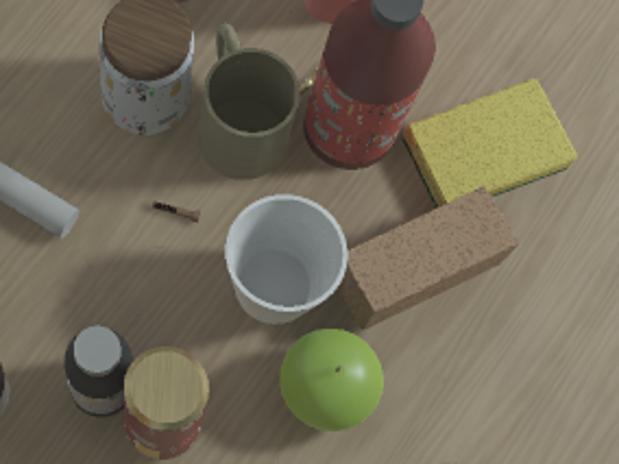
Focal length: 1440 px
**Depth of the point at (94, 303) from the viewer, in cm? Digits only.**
104.2

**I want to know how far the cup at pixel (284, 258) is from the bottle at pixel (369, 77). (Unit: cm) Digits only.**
17.9

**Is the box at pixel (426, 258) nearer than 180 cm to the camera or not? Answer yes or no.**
yes

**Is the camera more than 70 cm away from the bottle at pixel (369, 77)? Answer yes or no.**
yes

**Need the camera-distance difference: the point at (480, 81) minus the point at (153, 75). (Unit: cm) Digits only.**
14.9

